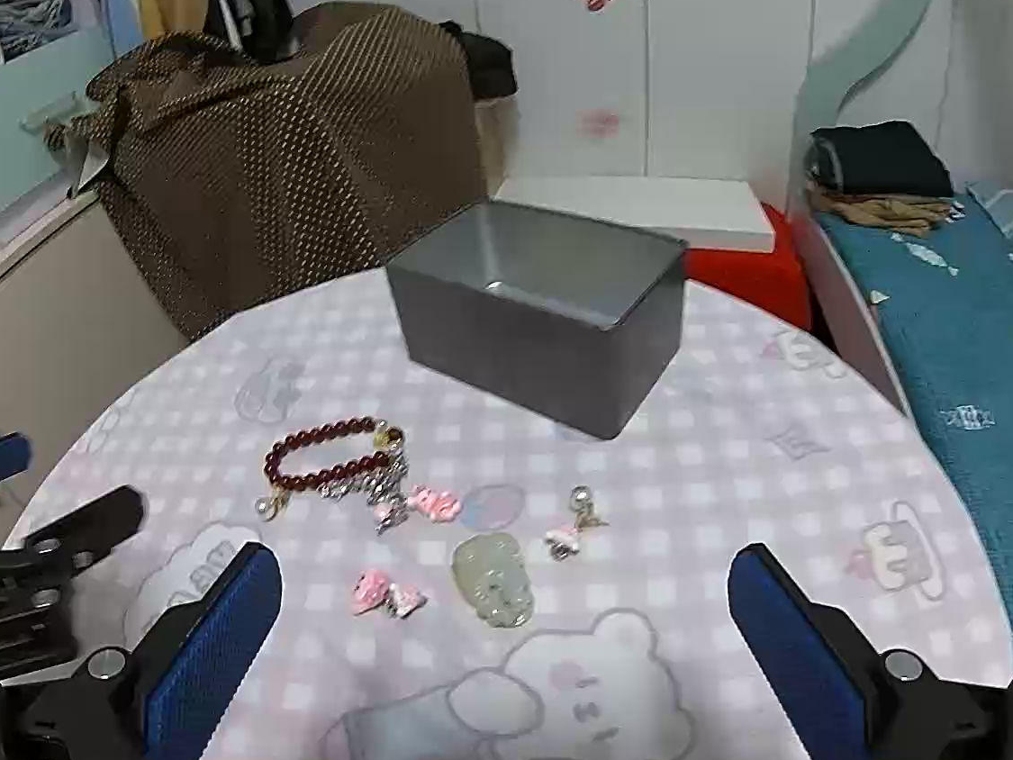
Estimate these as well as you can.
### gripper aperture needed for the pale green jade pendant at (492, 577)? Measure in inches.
around 1.1 in

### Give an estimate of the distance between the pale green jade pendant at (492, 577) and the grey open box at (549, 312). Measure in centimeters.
around 11.5 cm

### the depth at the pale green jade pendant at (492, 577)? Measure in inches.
around 8.6 in

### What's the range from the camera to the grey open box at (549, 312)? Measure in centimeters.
around 24.0 cm

